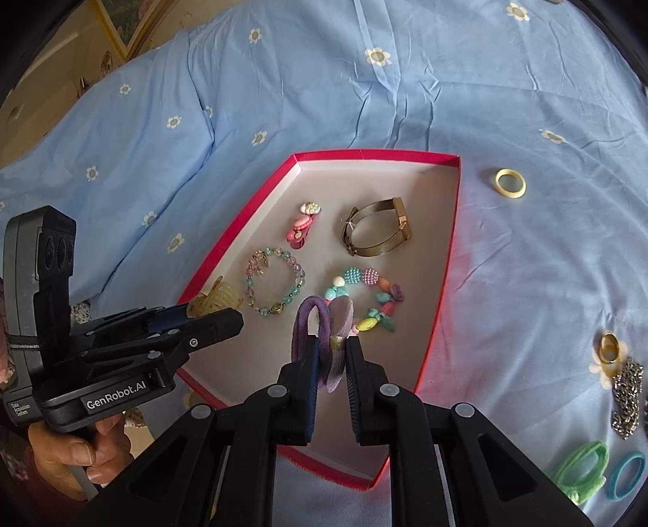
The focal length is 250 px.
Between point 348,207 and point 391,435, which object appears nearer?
point 391,435

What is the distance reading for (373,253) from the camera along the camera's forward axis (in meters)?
0.195

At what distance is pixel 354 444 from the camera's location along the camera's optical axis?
0.123m

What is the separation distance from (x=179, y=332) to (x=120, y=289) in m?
0.451

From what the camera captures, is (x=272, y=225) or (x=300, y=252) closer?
(x=300, y=252)

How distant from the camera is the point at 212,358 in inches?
7.64

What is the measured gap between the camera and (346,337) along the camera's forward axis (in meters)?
0.117

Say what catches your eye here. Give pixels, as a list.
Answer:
- purple hair tie (314, 320)

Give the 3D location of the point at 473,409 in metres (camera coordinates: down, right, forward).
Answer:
(0.043, 0.048, 0.064)

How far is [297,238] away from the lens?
22.5cm

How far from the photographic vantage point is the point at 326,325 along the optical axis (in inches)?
4.74

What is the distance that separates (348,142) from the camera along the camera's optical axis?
14.71 inches

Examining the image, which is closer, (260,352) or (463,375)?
(463,375)

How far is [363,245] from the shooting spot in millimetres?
208

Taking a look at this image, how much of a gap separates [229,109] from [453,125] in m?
0.590

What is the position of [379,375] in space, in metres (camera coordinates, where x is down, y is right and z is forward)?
(0.037, 0.019, 0.090)

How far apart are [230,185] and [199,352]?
1.104ft

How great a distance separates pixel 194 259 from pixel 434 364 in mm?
332
